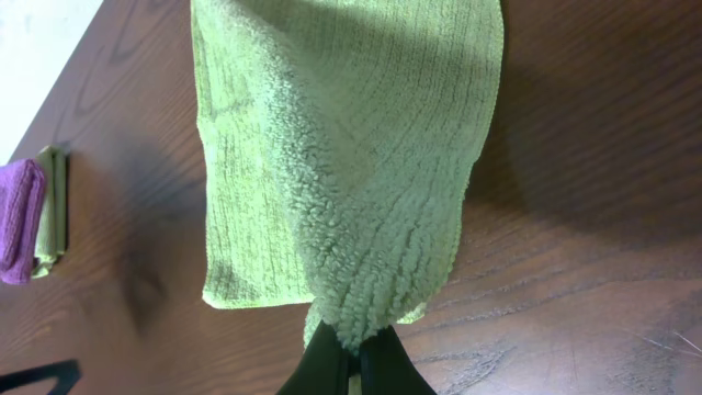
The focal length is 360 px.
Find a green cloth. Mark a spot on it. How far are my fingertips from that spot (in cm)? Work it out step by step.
Where the fingertips would meet: pixel (346, 326), depth ≈ 9.5 cm
Green cloth: pixel (49, 247), depth ≈ 44.1 cm
Ahead = object depth - fingertip depth = 44.1 - 9.5 = 34.6 cm
Right of the fingertips ≈ -37.2 cm
Down from the fingertips ≈ 3.0 cm
Distance = √(ahead² + right² + down²) = √(34.6² + (-37.2)² + 3.0²) = 50.9 cm
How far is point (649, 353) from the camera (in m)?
0.134
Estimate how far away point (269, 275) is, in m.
0.244
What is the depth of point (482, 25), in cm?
17.7
